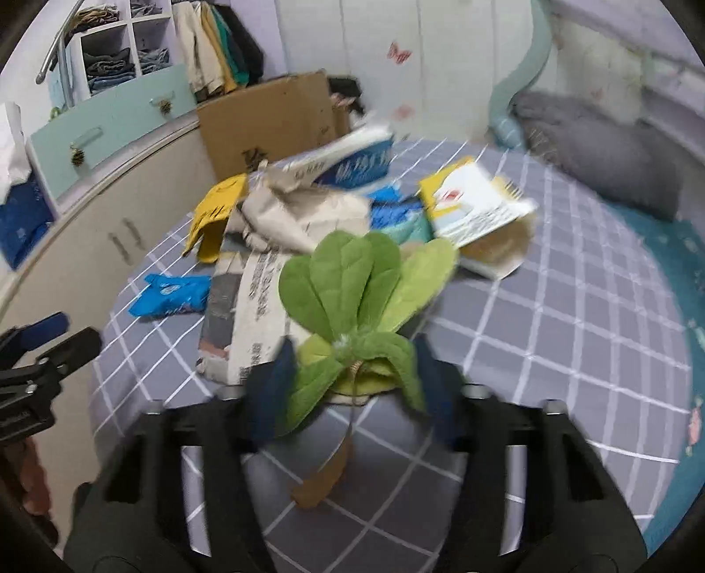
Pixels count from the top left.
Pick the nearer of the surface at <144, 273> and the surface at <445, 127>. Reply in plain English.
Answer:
Between the surface at <445, 127> and the surface at <144, 273>, the nearer to the camera turns out to be the surface at <144, 273>.
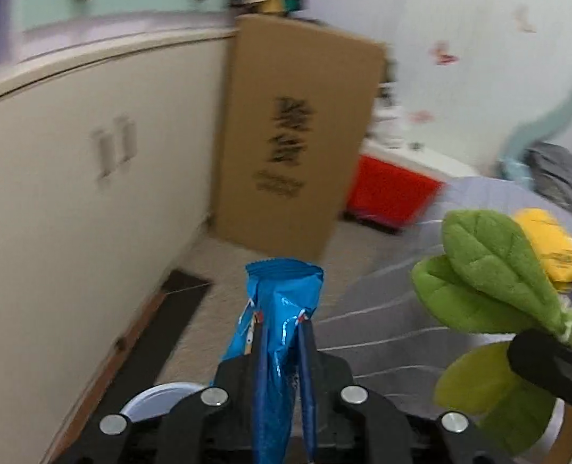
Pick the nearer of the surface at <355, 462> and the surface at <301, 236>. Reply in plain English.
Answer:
Between the surface at <301, 236> and the surface at <355, 462>, the nearer to the camera turns out to be the surface at <355, 462>.
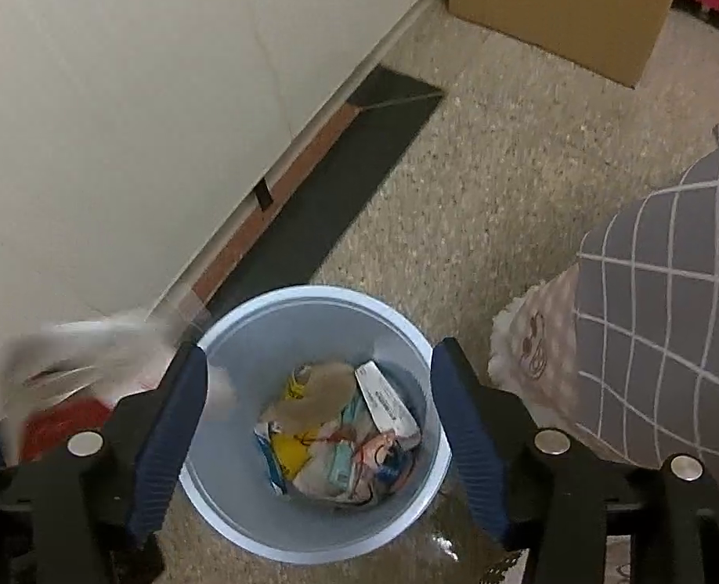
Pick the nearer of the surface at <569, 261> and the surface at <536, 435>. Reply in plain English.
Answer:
Between the surface at <536, 435> and the surface at <569, 261>, the nearer to the camera turns out to be the surface at <536, 435>.
